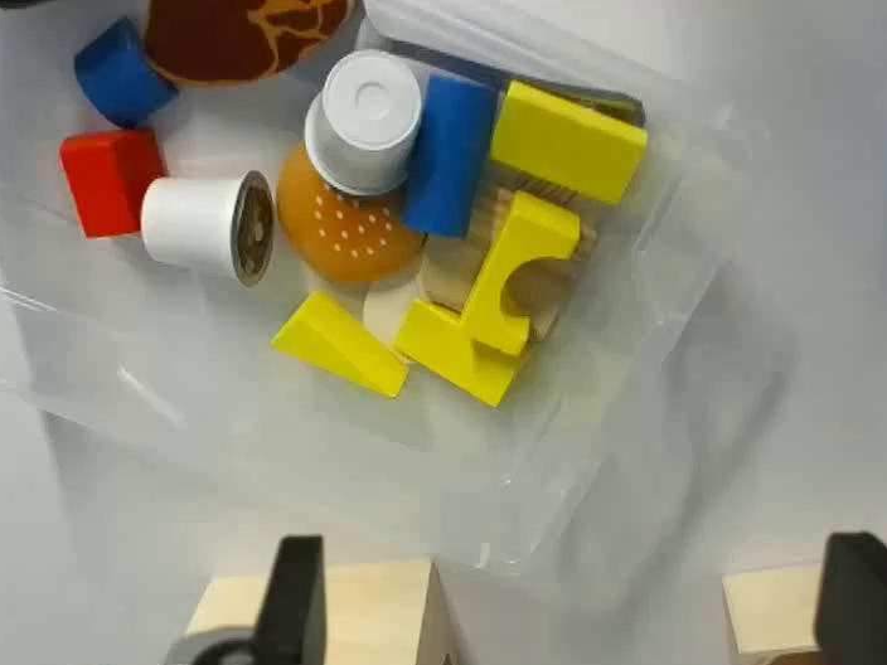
If someone named the wrong side of the red block located at x=111, y=160 for the white cap located at x=363, y=120 from the camera's view, which side would the error say: left or right?
Left.
If the blue cylinder located at x=464, y=103 were turned to face away from the red block located at x=111, y=160, which way would it face in the image, right or left?
Right.
